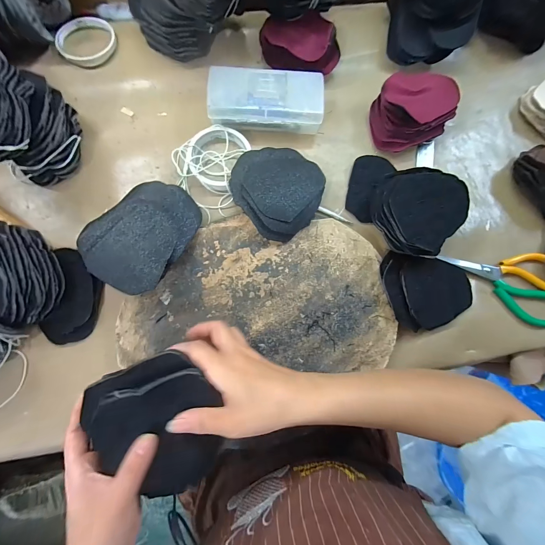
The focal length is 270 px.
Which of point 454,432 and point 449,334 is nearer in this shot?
point 454,432

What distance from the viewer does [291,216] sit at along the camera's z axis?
34.6 centimetres

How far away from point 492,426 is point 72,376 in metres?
0.462

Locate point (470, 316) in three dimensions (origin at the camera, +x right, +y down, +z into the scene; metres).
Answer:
(0.272, 0.061, 0.368)

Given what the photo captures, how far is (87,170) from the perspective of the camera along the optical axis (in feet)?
1.255

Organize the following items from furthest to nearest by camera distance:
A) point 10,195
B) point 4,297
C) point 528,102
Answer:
point 528,102
point 10,195
point 4,297

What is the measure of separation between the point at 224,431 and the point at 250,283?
176mm

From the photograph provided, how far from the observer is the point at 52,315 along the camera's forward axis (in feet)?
1.096

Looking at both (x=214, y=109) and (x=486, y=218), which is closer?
(x=214, y=109)

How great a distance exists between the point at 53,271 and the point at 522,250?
648 mm

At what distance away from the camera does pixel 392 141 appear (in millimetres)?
390

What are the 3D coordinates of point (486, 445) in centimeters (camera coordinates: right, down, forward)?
(19.4, 15.7, 24.1)

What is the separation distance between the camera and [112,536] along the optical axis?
21.4 centimetres

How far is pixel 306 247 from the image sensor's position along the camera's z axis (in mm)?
367

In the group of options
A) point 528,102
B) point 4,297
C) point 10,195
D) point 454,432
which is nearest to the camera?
point 454,432

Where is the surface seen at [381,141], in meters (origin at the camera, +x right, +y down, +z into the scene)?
(0.163, -0.196, 0.399)

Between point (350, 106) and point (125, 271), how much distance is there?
1.329 feet

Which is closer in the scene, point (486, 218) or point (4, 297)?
point (4, 297)

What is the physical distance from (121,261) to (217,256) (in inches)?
4.42

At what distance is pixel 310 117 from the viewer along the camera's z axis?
1.228ft

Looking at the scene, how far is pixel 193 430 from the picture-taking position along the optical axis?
0.761 feet

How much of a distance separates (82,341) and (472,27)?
0.685m

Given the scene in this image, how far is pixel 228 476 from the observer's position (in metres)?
0.351
